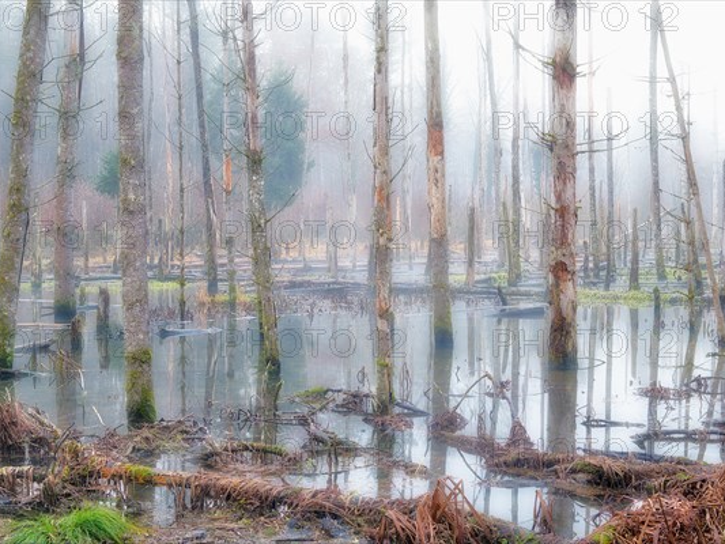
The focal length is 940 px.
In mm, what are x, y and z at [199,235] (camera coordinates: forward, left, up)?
(41247, 7137, 1576)

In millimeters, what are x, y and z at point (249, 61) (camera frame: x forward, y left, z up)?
(13860, 1658, 3086)

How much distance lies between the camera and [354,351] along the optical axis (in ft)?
51.4

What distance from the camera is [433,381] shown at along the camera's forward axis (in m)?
12.2

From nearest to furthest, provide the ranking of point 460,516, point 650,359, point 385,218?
point 460,516 < point 385,218 < point 650,359

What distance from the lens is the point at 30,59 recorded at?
12.5 metres

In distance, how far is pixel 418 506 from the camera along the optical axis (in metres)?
5.39

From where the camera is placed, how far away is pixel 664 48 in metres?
15.0

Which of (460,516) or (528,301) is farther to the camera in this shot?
(528,301)

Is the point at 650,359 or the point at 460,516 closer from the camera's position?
the point at 460,516

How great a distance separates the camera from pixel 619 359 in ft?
47.5

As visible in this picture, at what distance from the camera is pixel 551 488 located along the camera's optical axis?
7084 millimetres

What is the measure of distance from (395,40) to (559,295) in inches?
1449

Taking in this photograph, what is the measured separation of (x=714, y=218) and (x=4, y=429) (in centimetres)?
5281

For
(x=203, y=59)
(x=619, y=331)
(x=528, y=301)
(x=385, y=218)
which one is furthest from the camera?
(x=203, y=59)

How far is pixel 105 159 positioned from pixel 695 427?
26.3 m

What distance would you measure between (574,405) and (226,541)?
591 centimetres

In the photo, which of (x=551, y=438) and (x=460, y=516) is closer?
(x=460, y=516)

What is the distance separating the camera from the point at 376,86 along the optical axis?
1077 cm

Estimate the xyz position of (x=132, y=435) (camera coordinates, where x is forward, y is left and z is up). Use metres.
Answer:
(8.35, 2.04, -1.45)

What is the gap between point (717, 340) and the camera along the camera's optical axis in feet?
52.6

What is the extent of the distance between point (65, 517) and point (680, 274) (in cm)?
2921

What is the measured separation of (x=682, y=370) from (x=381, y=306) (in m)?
5.43
